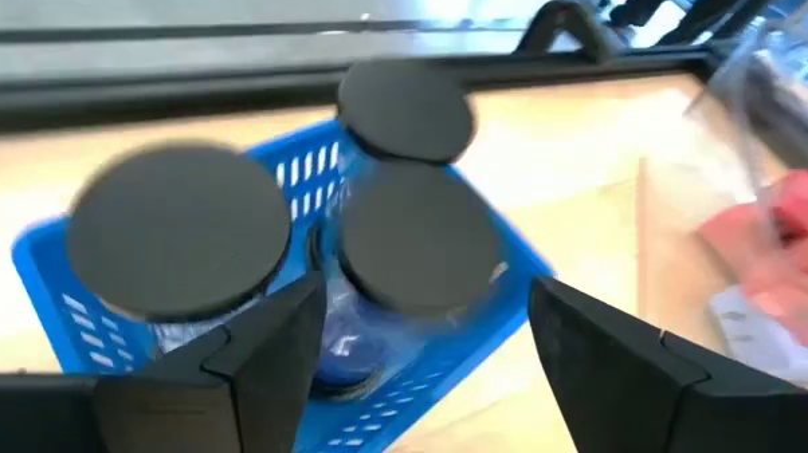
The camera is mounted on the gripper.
<question>Q: lateral offset of the blue basket at pixel (51, 286) from the end effector's fingertips. [centimeters]</question>
<answer>left 11 cm</answer>
<question>Please tell me the depth of the blue basket at pixel (51, 286) as seen from the camera. [centimeters]</question>
<answer>12 cm</answer>
